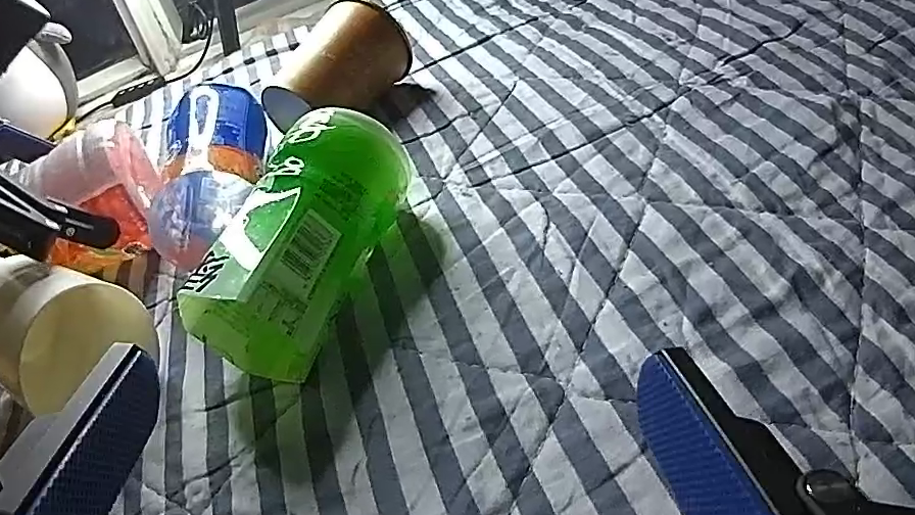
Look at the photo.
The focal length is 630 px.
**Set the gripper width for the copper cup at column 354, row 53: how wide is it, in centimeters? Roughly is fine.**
Approximately 6 cm.

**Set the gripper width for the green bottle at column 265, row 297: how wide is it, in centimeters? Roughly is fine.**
Approximately 6 cm.

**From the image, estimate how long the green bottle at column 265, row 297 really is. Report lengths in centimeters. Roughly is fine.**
Around 13 cm, longest side.

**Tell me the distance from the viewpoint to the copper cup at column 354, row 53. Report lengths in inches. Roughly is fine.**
15 in, roughly.

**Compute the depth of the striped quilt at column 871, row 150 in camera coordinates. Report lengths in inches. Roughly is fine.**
Its depth is about 9 in.

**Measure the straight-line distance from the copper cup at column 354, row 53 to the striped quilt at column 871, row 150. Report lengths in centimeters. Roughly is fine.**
Somewhere around 30 cm.

